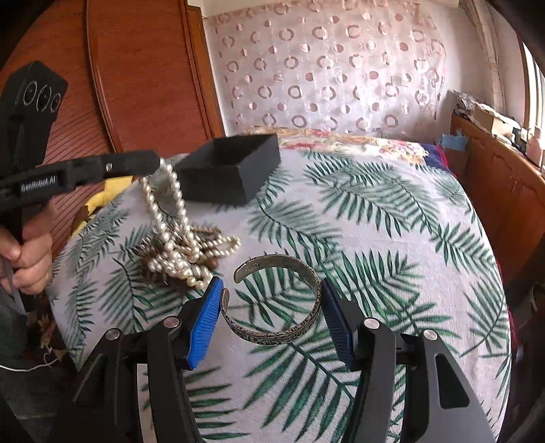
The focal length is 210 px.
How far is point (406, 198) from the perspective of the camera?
23.2 cm

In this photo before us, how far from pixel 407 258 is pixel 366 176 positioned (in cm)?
15.9

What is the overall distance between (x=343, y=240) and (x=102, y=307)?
277mm

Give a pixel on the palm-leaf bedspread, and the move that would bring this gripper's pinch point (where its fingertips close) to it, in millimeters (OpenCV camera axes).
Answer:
(392,239), offset (121, -27, 58)

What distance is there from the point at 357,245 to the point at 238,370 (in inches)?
5.93

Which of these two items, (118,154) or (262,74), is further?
(262,74)

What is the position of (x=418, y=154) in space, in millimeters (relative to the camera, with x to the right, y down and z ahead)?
(861, -442, 953)

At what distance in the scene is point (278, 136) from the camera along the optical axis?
1.346 metres

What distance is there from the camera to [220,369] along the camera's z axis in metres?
0.123

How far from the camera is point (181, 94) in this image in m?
1.015

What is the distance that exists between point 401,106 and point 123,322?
7.311 feet

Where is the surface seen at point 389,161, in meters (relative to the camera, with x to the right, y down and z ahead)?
(0.205, -0.119, 0.311)

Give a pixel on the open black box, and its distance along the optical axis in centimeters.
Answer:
(228, 170), 23.5 centimeters

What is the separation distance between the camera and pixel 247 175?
248 mm

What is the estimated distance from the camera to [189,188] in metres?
0.283

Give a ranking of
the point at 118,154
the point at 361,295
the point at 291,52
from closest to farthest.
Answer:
the point at 118,154
the point at 361,295
the point at 291,52

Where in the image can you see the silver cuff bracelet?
(279, 300)

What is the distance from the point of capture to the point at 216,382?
0.115 metres

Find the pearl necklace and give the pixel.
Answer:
[181,239]

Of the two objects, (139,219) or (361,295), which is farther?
(139,219)

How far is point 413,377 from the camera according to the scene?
4.8 centimetres
